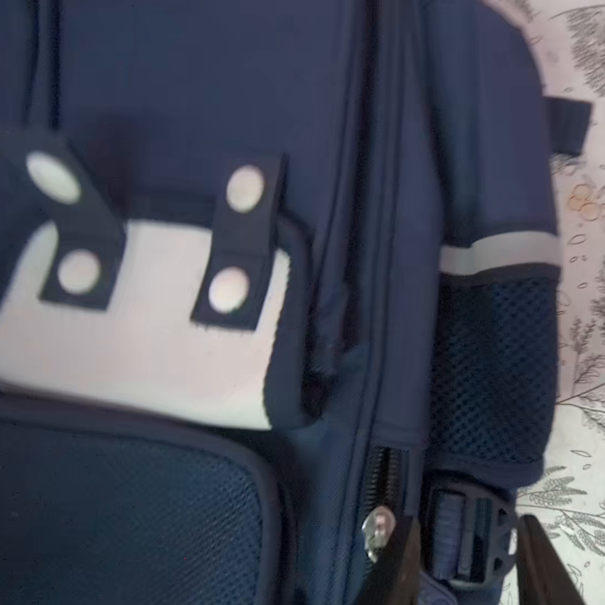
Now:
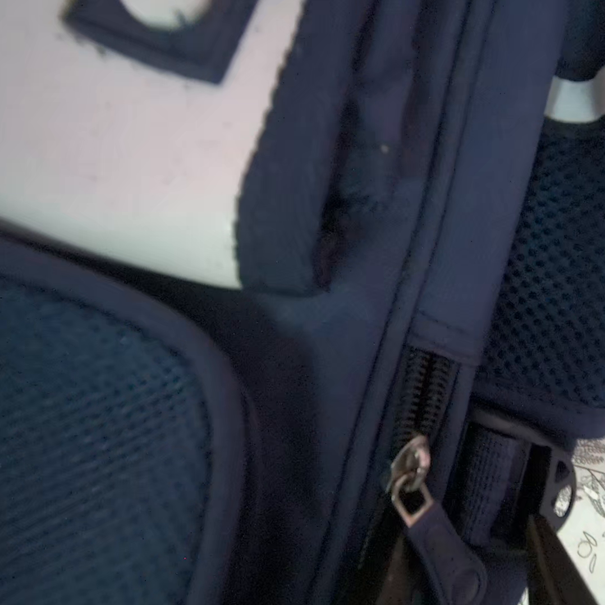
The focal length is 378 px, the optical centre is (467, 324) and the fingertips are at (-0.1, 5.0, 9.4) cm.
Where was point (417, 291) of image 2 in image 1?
[372, 410]
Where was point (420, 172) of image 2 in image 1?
[365, 338]
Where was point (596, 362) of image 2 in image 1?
[509, 431]
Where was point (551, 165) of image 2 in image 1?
[459, 304]
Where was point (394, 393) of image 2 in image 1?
[364, 477]
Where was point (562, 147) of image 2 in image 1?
[463, 292]
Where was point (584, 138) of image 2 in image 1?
[472, 286]
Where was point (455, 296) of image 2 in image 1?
[398, 408]
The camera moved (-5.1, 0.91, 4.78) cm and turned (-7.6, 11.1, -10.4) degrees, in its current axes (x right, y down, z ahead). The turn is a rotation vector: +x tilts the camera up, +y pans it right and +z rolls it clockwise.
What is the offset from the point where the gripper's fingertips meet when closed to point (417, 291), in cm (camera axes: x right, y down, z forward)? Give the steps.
Match in image 1: (372, 410)
Lens distortion: small
With the camera's turn undone = (372, 410) rotated by (7.6, -11.1, 10.4) degrees = (281, 337)
Parallax in x = 281 − 417 = -136 px
Pixels from centre = 281 − 467 = -186 px
Depth = (focal length × move right − pixels from centre × move ahead) ÷ parallax = (378 × (-5.1) − (-186) × 4.78) ÷ (-136) = (-1927.8 − (-889.08)) ÷ (-136) = -1038.72 ÷ (-136) = 7.6 cm
Right of the camera = (x − centre x) × depth ÷ focal length = (417 − 467) × 7.6 ÷ 378 = -1.0 cm
Down from the camera = (y − centre y) × depth ÷ focal length = (291 − 324) × 7.6 ÷ 378 = -0.7 cm
Offset = (right, down, depth) − fingertips = (-1.0, -0.7, 7.6) − (-0.1, 5.0, 9.4) = (-0.9, -5.7, -1.8) cm
Is that point where the fingertips would close? no
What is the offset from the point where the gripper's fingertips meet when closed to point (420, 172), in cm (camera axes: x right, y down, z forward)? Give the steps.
Match in image 1: (365, 338)
Lens distortion: small
With the camera's turn undone = (365, 338) rotated by (7.6, -11.1, 10.4) degrees = (284, 260)
Parallax in x = 284 − 420 = -136 px
Pixels from centre = 284 − 467 = -183 px
Depth = (focal length × move right − pixels from centre × move ahead) ÷ parallax = (378 × (-5.1) − (-183) × 4.78) ÷ (-136) = (-1927.8 − (-874.74)) ÷ (-136) = -1053.06 ÷ (-136) = 7.7 cm
Right of the camera ≈ -1.0 cm
Down from the camera ≈ -2.9 cm
Offset = (right, down, depth) − fingertips = (-1.0, -2.9, 7.7) − (-0.1, 5.0, 9.4) = (-0.9, -7.9, -1.7) cm
Is that point where the fingertips would close? no
